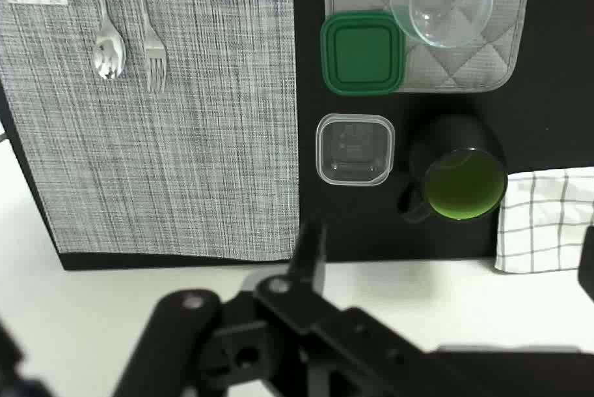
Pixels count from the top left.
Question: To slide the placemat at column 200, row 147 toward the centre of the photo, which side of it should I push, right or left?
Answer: Left

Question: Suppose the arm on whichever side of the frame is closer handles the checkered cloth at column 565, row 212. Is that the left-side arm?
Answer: No

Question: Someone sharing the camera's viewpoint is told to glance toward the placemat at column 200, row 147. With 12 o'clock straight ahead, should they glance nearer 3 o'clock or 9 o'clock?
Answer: 9 o'clock

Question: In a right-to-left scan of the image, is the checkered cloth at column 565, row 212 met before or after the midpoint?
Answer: Before

